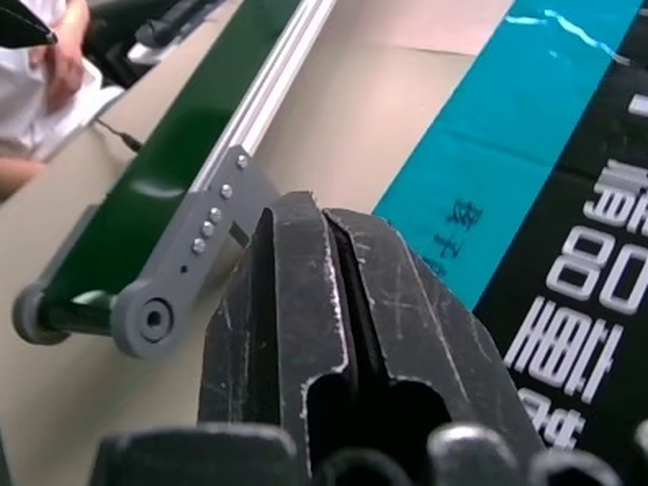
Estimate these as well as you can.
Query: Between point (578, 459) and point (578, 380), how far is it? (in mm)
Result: 92
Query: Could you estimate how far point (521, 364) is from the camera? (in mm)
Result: 149
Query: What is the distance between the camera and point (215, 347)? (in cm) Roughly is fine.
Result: 7
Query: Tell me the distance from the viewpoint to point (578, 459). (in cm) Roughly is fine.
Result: 6
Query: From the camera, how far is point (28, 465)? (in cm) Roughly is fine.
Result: 38
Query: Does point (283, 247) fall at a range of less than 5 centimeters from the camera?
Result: no
